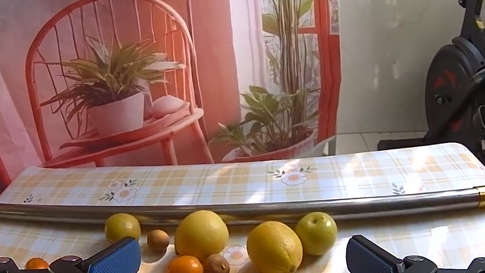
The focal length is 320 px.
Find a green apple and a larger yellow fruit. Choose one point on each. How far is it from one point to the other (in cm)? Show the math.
Green apple: at (315, 230), depth: about 32.2 cm
Larger yellow fruit: at (273, 245), depth: about 30.0 cm
Difference in the image plane: about 4.8 cm
Depth difference = 32.2 - 30.0 = 2.2 cm
Distance = sqrt(difference in the image plane^2 + depth difference^2) = sqrt(4.8^2 + 2.2^2) = 5.3 cm
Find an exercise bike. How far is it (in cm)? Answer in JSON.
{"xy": [468, 104], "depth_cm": 88.8}
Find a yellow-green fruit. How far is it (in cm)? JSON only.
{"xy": [120, 224], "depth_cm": 35.8}
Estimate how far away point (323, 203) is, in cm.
36.8
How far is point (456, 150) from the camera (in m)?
0.474
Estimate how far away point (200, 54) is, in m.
0.738
